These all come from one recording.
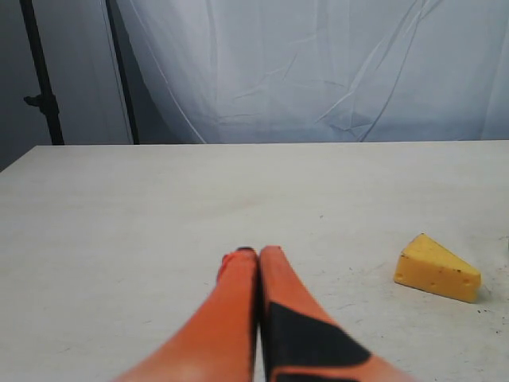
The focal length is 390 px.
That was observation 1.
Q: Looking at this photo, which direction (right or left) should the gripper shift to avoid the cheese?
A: left
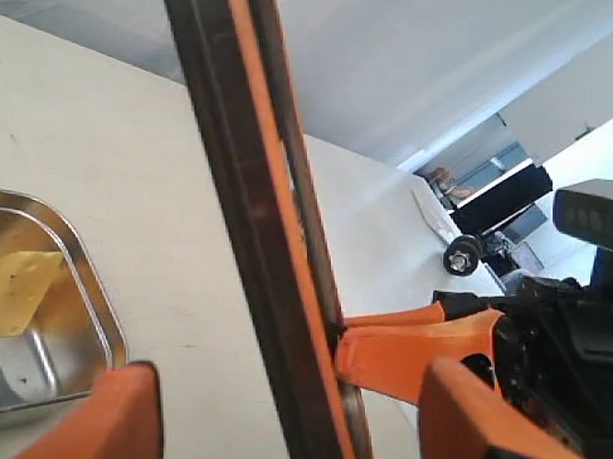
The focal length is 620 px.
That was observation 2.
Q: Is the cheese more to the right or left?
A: left
